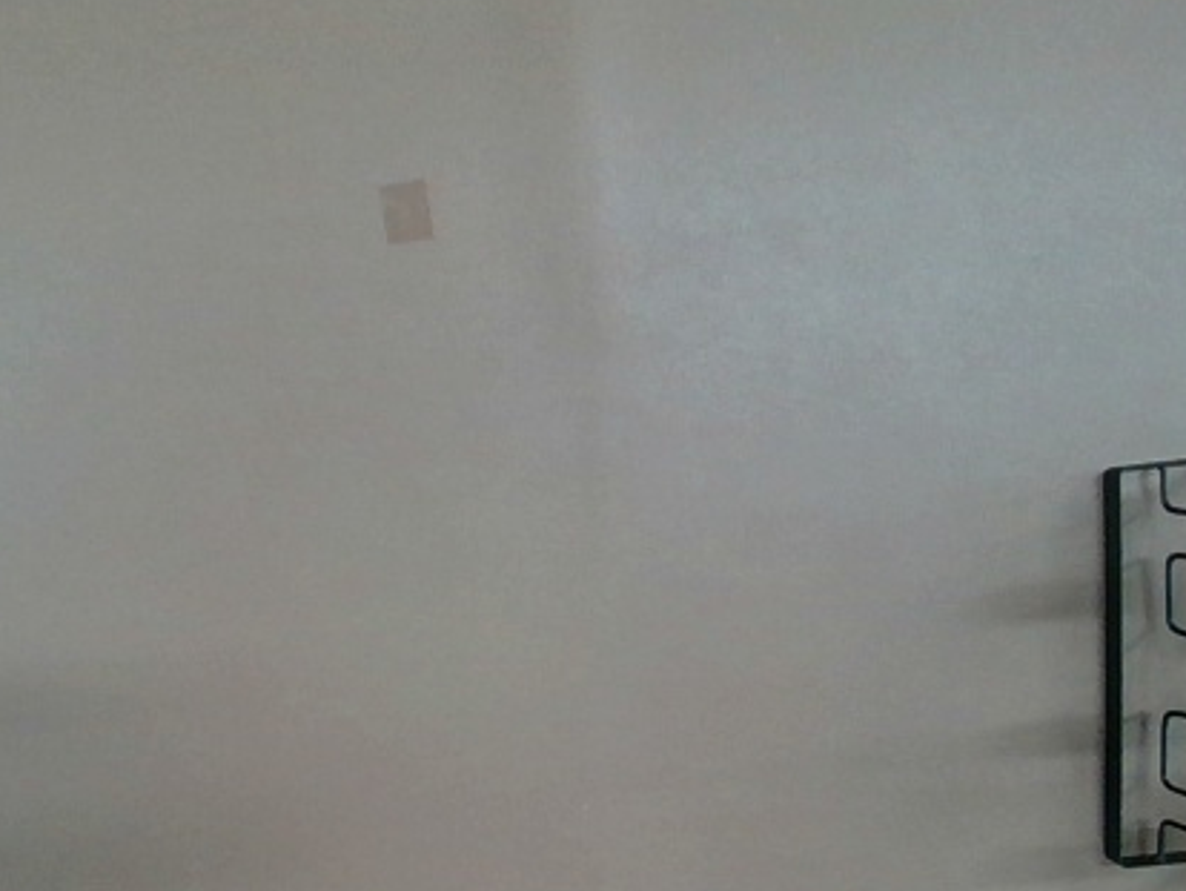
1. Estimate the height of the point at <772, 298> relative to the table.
0.0 cm.
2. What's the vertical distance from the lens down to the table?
59.3 cm.
